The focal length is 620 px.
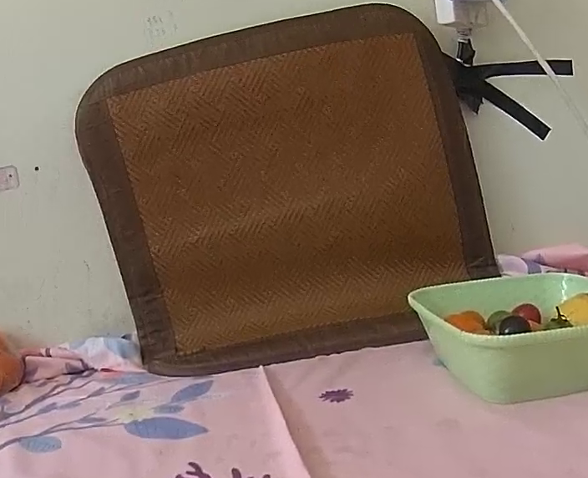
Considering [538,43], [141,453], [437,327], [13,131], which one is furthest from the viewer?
[538,43]

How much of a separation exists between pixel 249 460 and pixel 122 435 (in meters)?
0.12

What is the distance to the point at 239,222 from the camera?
2.102 ft

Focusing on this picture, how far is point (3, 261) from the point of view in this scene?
2.047ft

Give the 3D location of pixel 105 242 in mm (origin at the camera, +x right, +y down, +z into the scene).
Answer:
(-197, 0, 639)

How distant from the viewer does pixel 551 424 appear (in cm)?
37.0

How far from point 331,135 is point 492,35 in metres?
0.23

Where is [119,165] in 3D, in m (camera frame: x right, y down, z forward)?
(-0.174, -0.079, 0.619)

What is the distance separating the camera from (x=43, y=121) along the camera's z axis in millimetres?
613

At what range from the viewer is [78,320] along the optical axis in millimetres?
645

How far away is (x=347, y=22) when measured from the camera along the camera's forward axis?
630mm

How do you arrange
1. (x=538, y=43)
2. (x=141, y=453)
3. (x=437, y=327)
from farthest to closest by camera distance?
1. (x=538, y=43)
2. (x=437, y=327)
3. (x=141, y=453)

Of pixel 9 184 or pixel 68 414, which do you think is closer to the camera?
pixel 68 414

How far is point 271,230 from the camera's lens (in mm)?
644

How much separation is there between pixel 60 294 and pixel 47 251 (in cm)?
4.9

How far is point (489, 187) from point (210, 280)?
0.33 metres

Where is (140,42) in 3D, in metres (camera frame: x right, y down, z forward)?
(-0.152, -0.211, 0.618)

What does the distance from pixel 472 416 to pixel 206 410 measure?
0.655 feet

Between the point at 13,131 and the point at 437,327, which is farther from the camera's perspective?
the point at 13,131

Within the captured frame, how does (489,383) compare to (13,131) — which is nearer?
(489,383)

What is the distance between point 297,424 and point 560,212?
468 mm

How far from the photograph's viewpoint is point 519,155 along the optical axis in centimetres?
69.6

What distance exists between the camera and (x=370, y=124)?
2.108 feet
